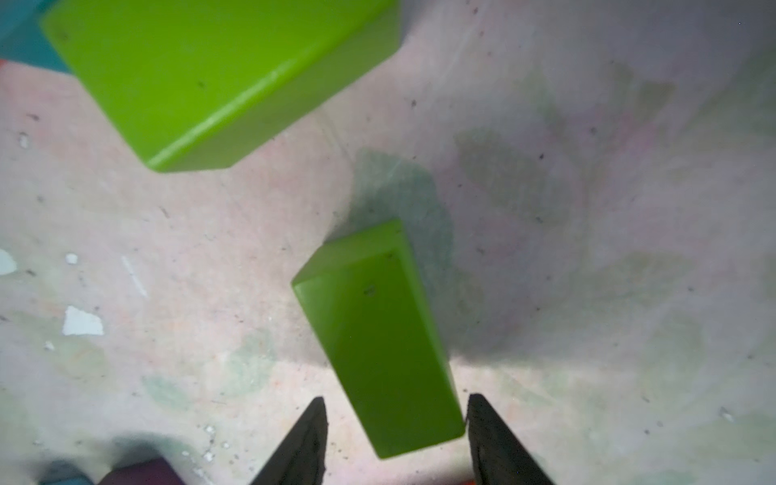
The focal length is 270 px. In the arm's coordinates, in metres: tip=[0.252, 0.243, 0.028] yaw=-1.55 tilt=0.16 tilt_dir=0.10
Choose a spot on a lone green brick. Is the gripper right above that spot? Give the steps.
Lone green brick: at (378, 336)
Going straight down, the gripper lands at: (391, 403)
Offset right in the image ≈ -0.003 m
Offset up in the image ≈ 0.036 m
Image right, in the arm's axes = (cos(yaw), sin(yaw)) = (cos(-1.55), sin(-1.55)) = (0.021, -1.000)
Image up, in the arm's axes = (-sin(yaw), cos(yaw)) = (1.000, 0.021)
Move = offset right × image right + offset up × image up = -0.003 × (0.021, -1.000) + 0.036 × (1.000, 0.021) = (0.036, 0.004) m
New position = tip + move = (0.252, 0.243) + (0.036, 0.004) = (0.288, 0.247) m
Distance to move = √(0.036² + 0.004²) = 0.036 m
Lined up (within 0.02 m)? 0.036 ≥ 0.02, so no
